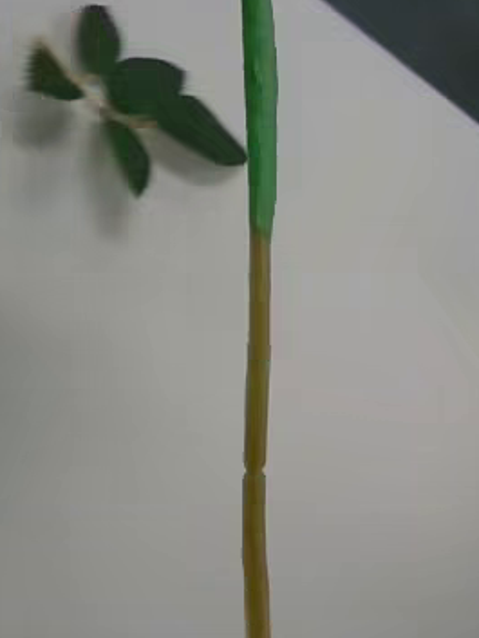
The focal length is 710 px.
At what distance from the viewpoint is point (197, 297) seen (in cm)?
41.4

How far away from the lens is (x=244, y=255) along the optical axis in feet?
1.446

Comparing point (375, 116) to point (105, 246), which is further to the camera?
point (375, 116)

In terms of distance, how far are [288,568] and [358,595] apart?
6.9 cm

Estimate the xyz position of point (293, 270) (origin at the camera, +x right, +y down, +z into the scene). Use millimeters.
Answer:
(36, -31, 466)

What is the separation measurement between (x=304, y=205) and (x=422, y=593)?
0.968 feet

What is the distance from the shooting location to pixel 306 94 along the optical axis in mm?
498

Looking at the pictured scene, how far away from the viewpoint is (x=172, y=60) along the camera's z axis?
42.7 cm

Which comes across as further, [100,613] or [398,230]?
[398,230]

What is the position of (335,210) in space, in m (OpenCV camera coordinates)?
(0.067, -0.075, 0.501)

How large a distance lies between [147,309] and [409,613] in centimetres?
29.7

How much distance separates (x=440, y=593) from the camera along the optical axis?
0.517 m

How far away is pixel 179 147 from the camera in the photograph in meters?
0.422

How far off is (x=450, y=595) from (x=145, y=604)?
0.279 metres

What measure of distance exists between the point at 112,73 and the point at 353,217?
200mm

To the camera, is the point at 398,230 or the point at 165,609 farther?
the point at 398,230

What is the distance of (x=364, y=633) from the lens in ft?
1.507

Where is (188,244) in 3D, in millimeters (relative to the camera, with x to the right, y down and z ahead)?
(-29, -42, 415)

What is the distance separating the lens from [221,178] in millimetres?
439

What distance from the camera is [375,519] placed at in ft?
1.582

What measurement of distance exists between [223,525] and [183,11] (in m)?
0.303
